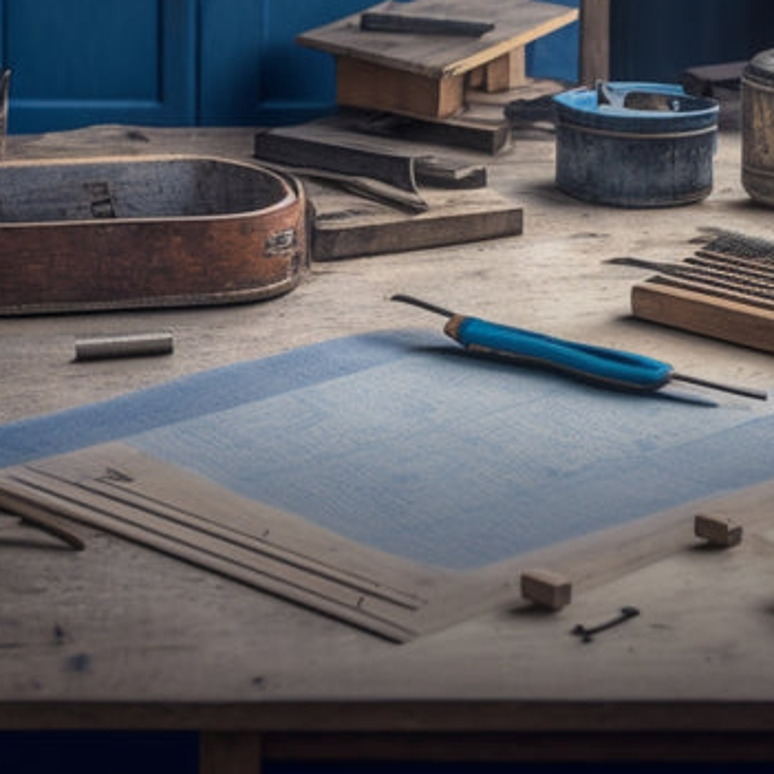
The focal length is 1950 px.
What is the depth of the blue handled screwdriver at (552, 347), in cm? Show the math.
Opposite edges: (392, 300), (766, 397)
True size across the view ≈ 36.8 cm
Size in pixels = √((766 − 392)² + (397 − 300)²) = 386 px
Distance from the camera = focal length × true size ÷ size in pixels = 1950 × 36.8 ÷ 386 = 185.9 cm
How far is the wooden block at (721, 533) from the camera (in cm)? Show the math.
Opposite edges: (693, 528), (742, 538)
True size across the view ≈ 3.8 cm
Size in pixels = √((742 − 693)² + (538 − 528)²) = 50 px
Distance from the camera = focal length × true size ÷ size in pixels = 1950 × 3.8 ÷ 50 = 148.2 cm
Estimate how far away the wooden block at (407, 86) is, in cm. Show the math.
Opposite edges: (335, 80), (464, 100)
True size across the view ≈ 18.9 cm
Size in pixels = √((464 − 335)² + (100 − 80)²) = 131 px
Distance from the camera = focal length × true size ÷ size in pixels = 1950 × 18.9 ÷ 131 = 281.3 cm
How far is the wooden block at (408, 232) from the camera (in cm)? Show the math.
Opposite edges: (310, 221), (525, 221)
True size across the view ≈ 25.5 cm
Size in pixels = 525 − 310 = 215 px
Distance from the camera = focal length × true size ÷ size in pixels = 1950 × 25.5 ÷ 215 = 231.3 cm
